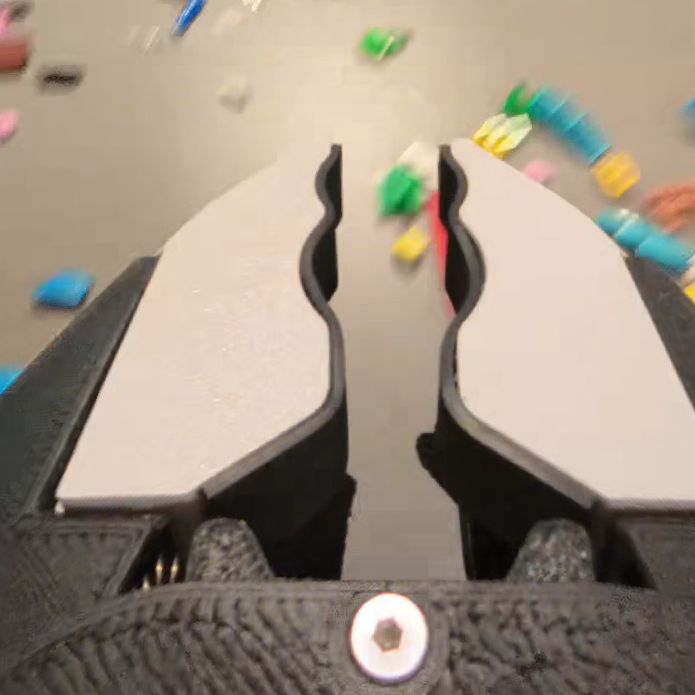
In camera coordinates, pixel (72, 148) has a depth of 235 millimetres.
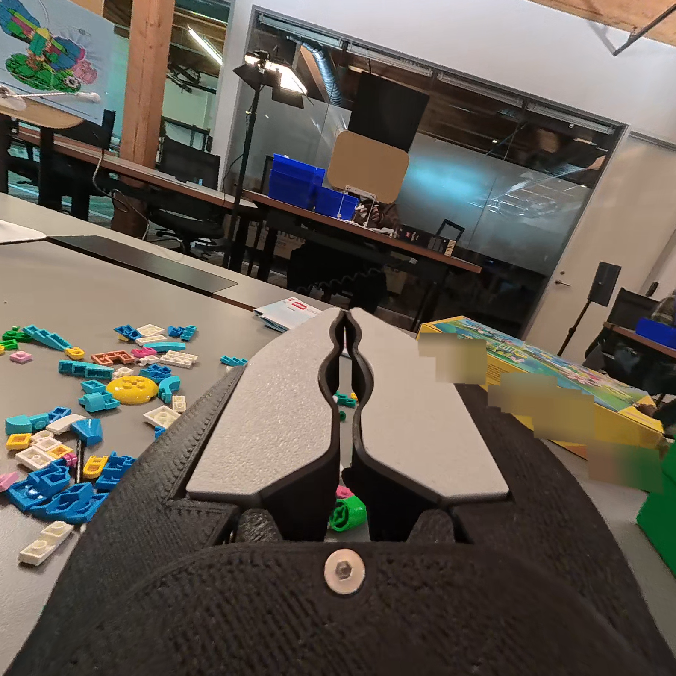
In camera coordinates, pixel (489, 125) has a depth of 3339 millimetres.
